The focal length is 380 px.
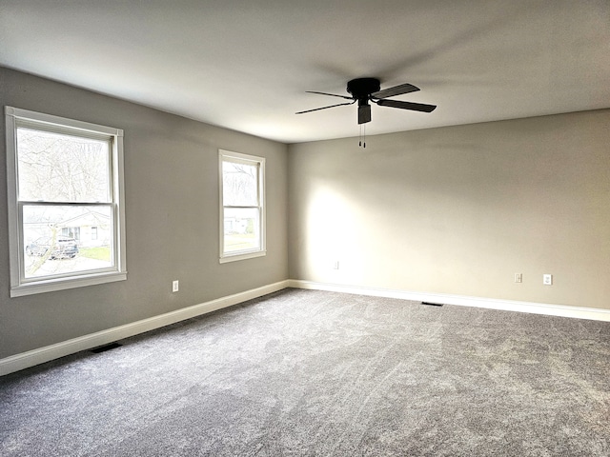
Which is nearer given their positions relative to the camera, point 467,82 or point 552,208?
point 467,82

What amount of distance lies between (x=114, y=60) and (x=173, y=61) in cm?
43

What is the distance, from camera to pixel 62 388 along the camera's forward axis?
109 inches

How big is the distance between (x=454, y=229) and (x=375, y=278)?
1349 millimetres

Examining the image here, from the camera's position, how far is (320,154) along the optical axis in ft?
20.4

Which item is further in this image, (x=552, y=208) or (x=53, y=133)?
(x=552, y=208)

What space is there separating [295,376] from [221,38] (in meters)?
2.48

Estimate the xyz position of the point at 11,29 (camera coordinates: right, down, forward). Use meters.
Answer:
(-1.80, -1.22, 2.36)

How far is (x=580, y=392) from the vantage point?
8.74 feet

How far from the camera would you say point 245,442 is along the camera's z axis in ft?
6.91

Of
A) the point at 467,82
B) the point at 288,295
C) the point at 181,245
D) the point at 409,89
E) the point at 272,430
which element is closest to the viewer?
the point at 272,430

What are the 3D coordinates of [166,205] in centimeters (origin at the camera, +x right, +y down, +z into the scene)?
(-158, -27, 438)

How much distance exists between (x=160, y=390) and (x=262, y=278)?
10.7 feet

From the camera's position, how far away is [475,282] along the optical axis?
5.14m

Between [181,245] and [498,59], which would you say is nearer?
[498,59]

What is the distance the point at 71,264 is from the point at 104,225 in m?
0.48

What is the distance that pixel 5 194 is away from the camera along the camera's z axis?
299 centimetres

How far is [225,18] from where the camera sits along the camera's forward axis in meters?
2.25

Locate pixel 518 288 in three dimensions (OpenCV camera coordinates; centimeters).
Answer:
(271, 77, 488)

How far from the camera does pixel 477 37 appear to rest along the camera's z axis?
2.52 m

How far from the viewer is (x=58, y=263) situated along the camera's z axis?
3422 mm

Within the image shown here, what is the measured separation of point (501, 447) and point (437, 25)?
245 cm

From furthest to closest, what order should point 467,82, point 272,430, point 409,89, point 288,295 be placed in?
point 288,295 → point 467,82 → point 409,89 → point 272,430
